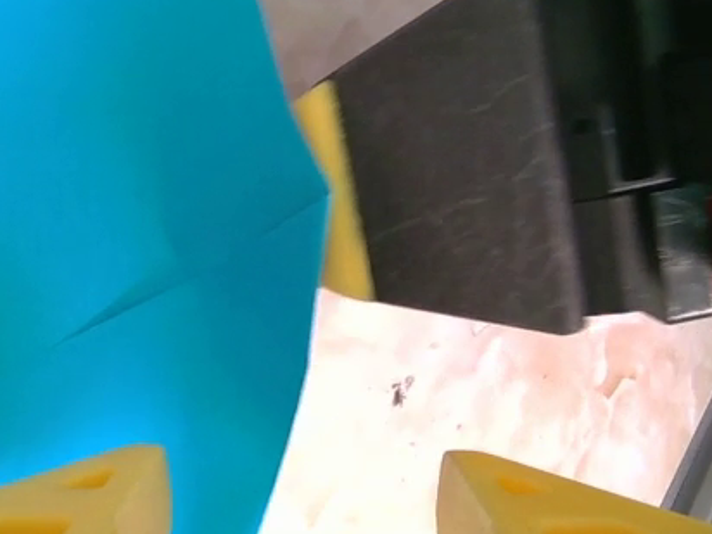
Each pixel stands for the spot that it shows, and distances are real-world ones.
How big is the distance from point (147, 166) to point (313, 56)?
0.06m

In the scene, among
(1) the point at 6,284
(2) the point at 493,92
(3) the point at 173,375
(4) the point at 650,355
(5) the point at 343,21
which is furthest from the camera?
(4) the point at 650,355

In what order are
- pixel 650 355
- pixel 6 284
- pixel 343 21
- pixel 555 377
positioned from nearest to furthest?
pixel 6 284
pixel 343 21
pixel 555 377
pixel 650 355

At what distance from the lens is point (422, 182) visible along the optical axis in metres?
0.11

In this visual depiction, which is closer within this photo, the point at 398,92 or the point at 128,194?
the point at 398,92

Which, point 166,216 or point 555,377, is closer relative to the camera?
point 166,216

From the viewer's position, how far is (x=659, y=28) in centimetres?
10.0

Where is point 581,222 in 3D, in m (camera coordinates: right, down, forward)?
(0.035, -0.007, 0.108)

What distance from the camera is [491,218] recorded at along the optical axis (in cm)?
10.5

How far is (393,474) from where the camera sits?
0.20 meters

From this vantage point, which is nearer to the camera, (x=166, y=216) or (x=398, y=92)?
(x=398, y=92)

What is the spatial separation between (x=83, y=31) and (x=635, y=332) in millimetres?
263

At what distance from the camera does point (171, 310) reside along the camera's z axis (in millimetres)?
148

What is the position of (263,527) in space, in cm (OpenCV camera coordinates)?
(-2.3, 6.3, 16.7)

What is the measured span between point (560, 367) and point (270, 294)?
0.15 m

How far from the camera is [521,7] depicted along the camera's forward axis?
96 millimetres

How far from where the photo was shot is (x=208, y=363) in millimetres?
153

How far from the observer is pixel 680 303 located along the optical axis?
0.363ft

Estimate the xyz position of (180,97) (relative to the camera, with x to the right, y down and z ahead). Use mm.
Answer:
(-40, -39, 151)

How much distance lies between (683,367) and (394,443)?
208 millimetres

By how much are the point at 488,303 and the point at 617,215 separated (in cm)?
2.3

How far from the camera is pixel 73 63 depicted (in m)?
0.14
